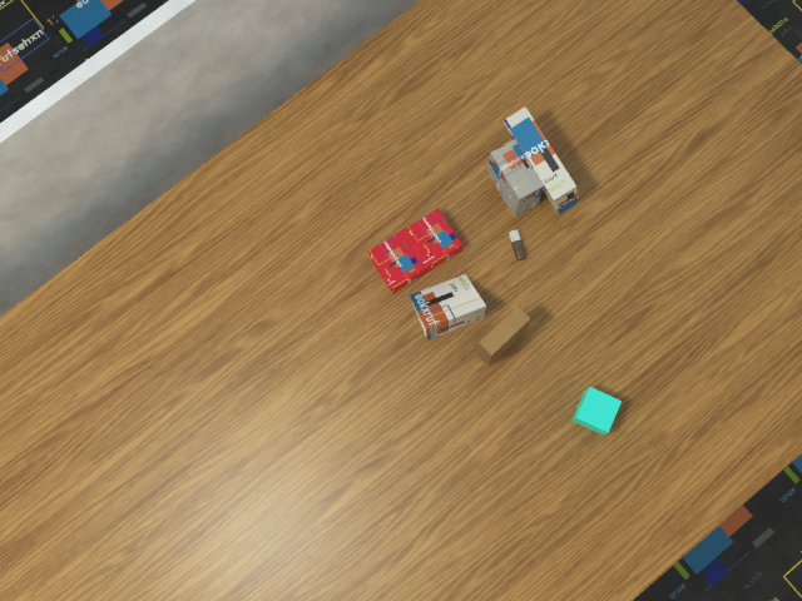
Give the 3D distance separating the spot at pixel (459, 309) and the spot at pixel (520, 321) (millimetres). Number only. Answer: 80
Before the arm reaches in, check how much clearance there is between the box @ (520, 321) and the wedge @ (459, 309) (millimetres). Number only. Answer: 28
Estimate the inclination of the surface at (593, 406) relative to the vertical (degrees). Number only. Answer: 90
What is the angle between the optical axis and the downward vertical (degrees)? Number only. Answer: 13
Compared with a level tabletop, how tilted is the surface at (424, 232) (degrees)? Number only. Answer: 0
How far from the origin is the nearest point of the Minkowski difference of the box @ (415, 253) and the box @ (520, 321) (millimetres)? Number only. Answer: 115
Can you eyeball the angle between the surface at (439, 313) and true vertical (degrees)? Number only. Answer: 39
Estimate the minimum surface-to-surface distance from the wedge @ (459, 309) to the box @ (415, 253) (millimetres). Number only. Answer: 13
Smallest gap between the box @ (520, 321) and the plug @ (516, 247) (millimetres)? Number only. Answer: 80
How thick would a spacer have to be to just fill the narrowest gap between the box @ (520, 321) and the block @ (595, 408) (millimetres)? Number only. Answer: 108
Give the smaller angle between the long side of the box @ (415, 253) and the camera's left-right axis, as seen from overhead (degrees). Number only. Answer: 32
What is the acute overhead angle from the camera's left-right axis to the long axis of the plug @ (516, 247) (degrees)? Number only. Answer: 74
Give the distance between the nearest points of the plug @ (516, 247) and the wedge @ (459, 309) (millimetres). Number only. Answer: 71
